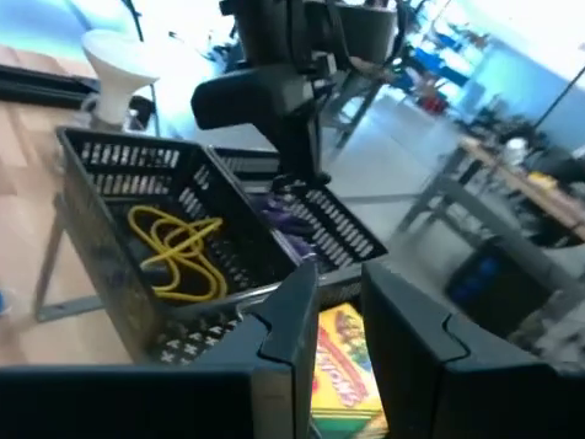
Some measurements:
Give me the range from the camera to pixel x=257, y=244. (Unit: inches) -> The depth is 11.5 in.
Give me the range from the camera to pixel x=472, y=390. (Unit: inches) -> The depth is 2.1 in.
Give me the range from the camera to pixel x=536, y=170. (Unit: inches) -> The depth is 103.1 in.
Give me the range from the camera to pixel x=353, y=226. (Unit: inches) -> The depth is 14.6 in.
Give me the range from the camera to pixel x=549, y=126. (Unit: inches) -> The depth is 143.8 in.
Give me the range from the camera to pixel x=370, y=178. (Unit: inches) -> The depth is 141.4 in.
